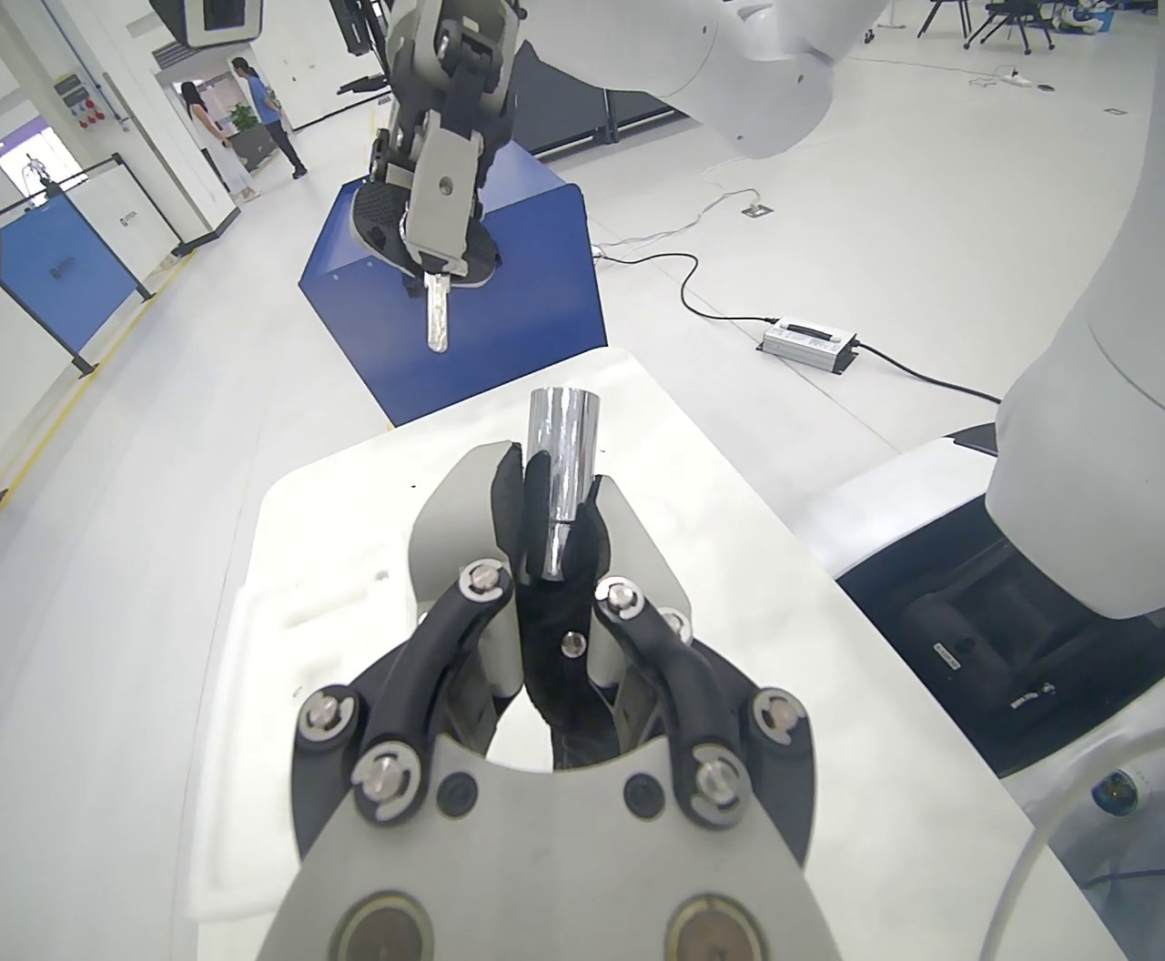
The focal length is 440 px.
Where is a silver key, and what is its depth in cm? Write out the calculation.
Pixel: (434, 281)
Edge pixels: (437, 275), (437, 351)
Size in the image = 351 - 275 = 76 px
Real size ≈ 3.0 cm
Depth = focal length · real size / size in the image = 440 · 3.0 / 76 = 17.4 cm
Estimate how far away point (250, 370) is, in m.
2.340
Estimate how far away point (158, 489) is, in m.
1.820
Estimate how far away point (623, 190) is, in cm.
280.9
